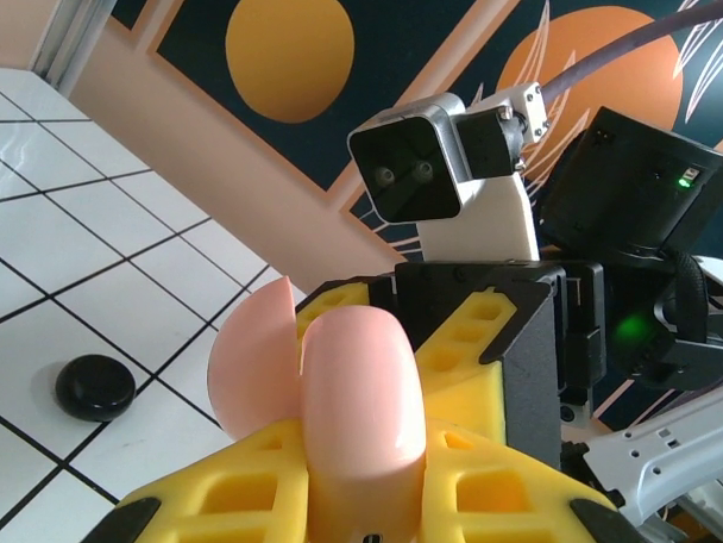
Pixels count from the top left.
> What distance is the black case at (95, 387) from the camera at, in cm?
30.4 centimetres.
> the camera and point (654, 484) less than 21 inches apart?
Yes.
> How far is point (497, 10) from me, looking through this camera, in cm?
58.2 centimetres.
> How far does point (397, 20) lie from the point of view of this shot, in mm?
601 millimetres.
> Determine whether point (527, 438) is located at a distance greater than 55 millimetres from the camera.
Yes.
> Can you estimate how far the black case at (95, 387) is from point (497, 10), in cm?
59.5 centimetres.
